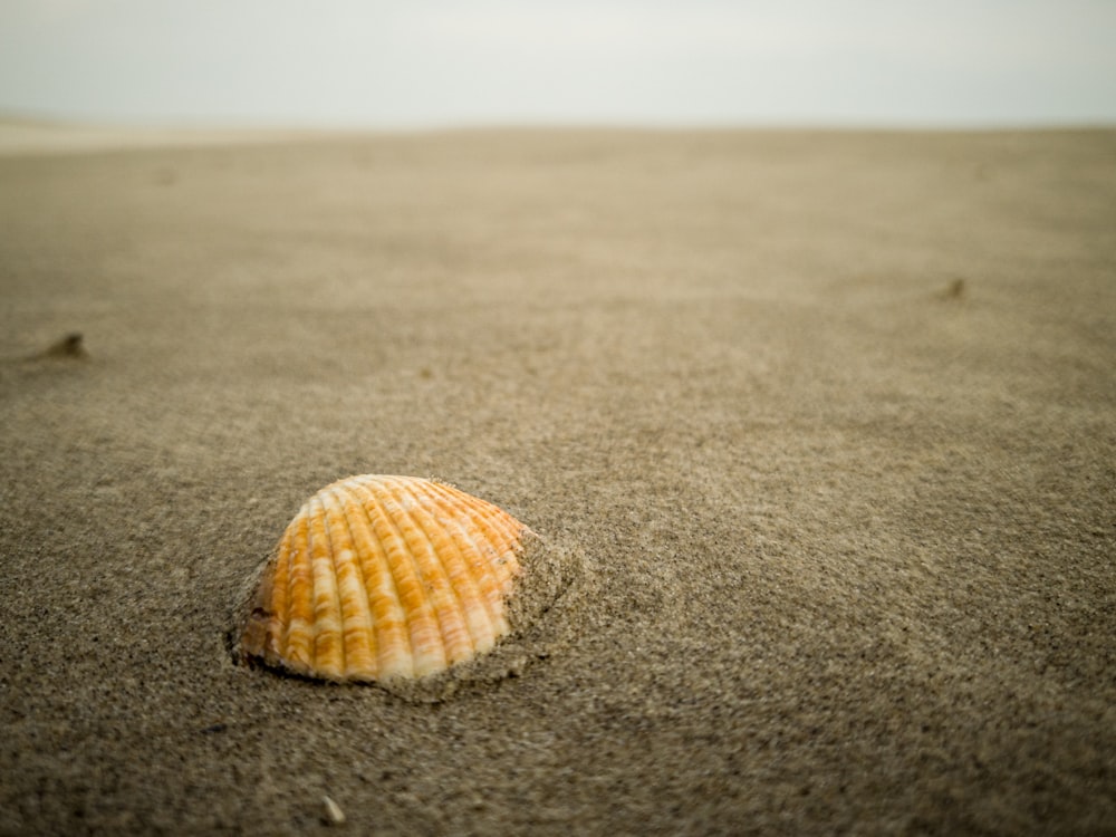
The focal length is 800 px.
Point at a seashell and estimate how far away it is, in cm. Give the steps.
Position in the image: (384, 581)
Edges: (243, 624), (531, 532)
Span in the image = √((531 − 243)² + (624 − 532)²) = 302 px
Physical span ≈ 3.6 cm
Depth = focal length × physical span ÷ span in the image = 800 × 3.6 ÷ 302 = 9.5 cm
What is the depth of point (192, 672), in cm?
9.4
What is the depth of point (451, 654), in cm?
9.2
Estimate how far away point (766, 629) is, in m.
0.099
